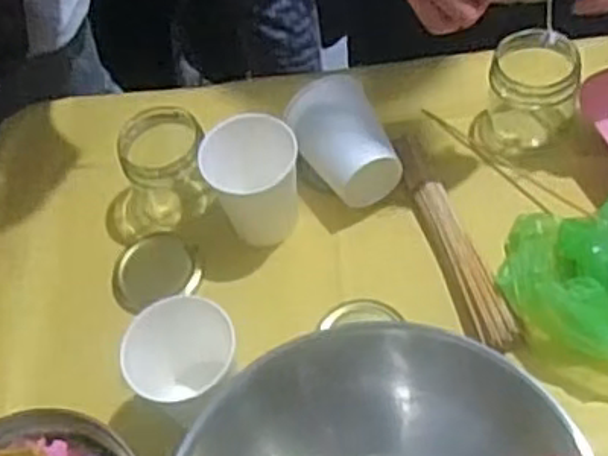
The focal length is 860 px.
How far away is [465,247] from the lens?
2.107 feet

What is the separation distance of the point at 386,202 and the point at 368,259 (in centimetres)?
5.3

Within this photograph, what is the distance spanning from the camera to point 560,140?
2.381 ft

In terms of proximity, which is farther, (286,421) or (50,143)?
(50,143)

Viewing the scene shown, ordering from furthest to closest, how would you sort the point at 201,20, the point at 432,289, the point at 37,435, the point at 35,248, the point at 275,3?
the point at 275,3 > the point at 201,20 > the point at 35,248 > the point at 432,289 > the point at 37,435

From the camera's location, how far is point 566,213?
2.145 feet

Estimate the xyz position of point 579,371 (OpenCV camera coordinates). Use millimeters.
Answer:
(195, 102, 606)

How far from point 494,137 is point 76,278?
365mm

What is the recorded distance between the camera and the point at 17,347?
0.669 meters

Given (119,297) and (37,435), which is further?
(119,297)

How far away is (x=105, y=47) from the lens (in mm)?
1194

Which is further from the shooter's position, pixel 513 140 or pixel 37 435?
pixel 513 140

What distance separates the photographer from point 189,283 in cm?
67.0

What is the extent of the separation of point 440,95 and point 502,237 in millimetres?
159

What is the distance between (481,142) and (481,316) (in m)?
0.177

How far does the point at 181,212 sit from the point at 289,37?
2.227 feet

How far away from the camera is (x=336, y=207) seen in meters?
0.693

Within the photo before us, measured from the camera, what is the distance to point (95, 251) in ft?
2.360

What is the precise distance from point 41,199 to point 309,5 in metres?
0.731

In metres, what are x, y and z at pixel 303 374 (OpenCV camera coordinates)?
(0.000, 0.095, 0.560)

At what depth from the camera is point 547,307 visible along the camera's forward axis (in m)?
0.575

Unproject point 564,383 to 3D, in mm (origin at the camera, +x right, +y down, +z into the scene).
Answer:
(184, 110, 603)

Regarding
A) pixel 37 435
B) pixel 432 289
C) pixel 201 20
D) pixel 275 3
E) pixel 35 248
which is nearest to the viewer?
pixel 37 435
